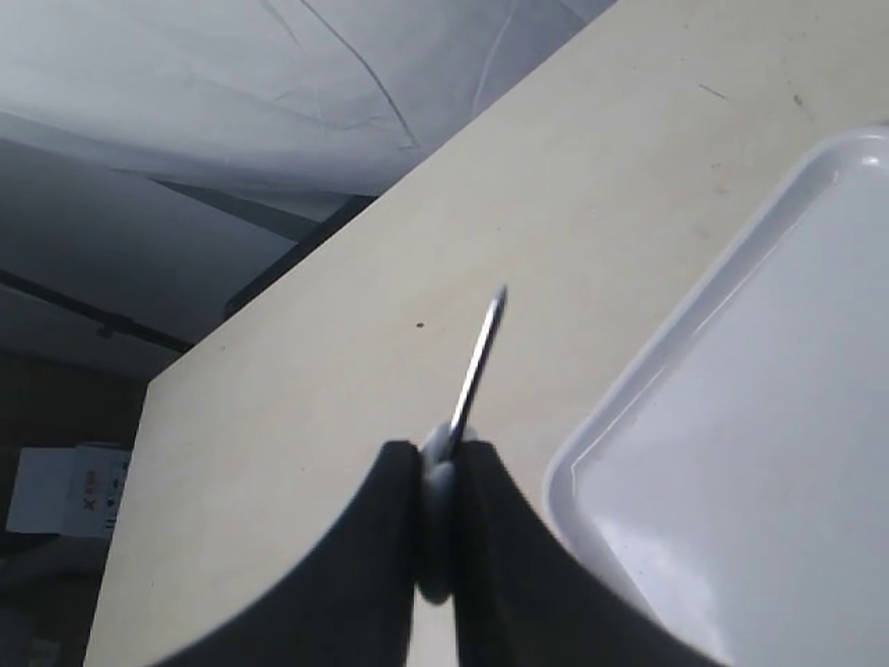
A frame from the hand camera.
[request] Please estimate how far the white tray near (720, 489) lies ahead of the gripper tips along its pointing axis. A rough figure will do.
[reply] 18 centimeters
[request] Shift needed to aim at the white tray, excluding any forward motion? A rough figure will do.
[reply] 14 centimeters right; 13 centimeters down
